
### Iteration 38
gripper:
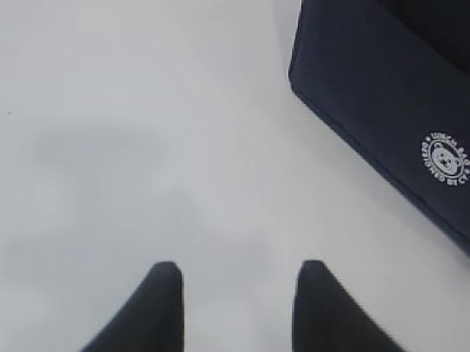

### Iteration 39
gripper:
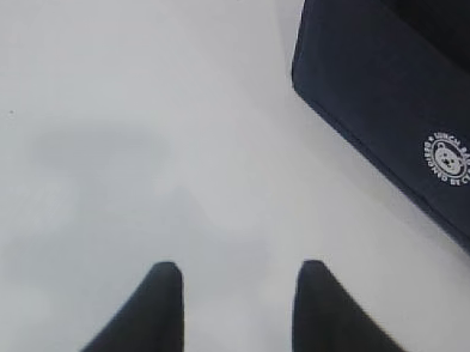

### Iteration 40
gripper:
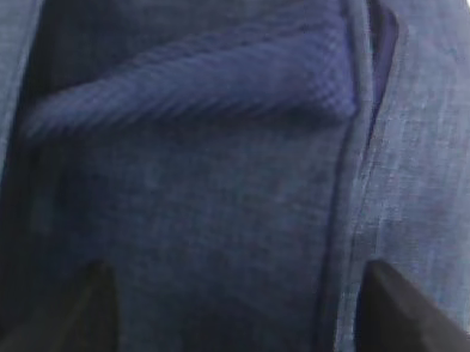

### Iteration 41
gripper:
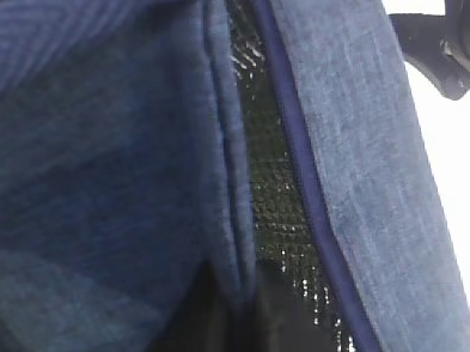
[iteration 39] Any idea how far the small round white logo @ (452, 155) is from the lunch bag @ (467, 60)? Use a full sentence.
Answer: Between the small round white logo @ (452, 155) and the lunch bag @ (467, 60), the distance is 41mm.
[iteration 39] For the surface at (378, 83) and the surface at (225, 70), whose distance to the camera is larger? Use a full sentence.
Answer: Of the surface at (378, 83) and the surface at (225, 70), the one with the larger depth is the surface at (225, 70).
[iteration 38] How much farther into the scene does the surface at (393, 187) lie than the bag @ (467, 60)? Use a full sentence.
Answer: The depth of the surface at (393, 187) minus the depth of the bag @ (467, 60) comes out to 68mm.
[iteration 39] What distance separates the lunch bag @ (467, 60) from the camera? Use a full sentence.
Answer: Looking through the camera, the lunch bag @ (467, 60) is about 223mm away.
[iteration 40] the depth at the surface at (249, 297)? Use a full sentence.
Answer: The camera is separated from the surface at (249, 297) by 110mm.
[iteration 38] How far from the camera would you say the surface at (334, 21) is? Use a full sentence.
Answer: The estimated depth of the surface at (334, 21) from the camera is 264mm.
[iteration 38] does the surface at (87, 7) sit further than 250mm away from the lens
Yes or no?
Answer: Yes
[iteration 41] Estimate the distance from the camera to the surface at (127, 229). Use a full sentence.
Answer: The estimated depth of the surface at (127, 229) from the camera is 105mm.
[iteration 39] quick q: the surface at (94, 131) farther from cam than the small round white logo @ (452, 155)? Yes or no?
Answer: Yes
